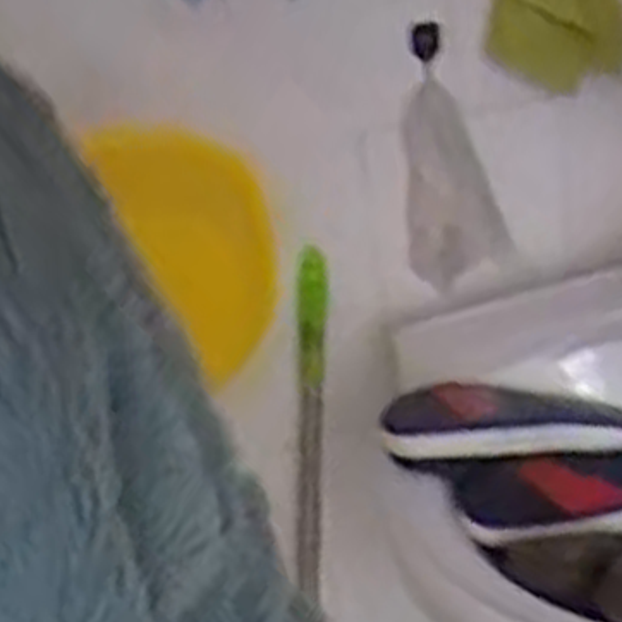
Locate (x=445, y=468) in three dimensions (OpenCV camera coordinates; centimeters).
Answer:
(10.0, 11.6, 96.9)

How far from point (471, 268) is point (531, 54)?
7.59 inches

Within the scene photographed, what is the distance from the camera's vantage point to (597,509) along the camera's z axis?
90.9cm

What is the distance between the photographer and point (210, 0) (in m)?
1.107

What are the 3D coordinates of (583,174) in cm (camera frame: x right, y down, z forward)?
(24.7, -12.4, 119.7)

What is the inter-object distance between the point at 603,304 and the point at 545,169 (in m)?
0.146

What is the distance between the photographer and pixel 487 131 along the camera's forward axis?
121.2 cm

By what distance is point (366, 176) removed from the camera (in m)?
1.185

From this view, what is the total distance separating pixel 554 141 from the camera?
1201mm

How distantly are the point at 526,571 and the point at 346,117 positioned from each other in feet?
1.620

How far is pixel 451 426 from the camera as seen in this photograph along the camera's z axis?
0.964 metres

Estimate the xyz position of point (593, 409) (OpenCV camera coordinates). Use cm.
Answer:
(22.0, 7.6, 101.4)

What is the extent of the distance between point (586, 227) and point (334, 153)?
0.241 m

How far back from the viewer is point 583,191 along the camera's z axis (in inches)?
47.27

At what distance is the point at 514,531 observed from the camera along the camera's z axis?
87.7 centimetres

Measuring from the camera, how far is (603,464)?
961mm

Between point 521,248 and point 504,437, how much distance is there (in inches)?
12.78
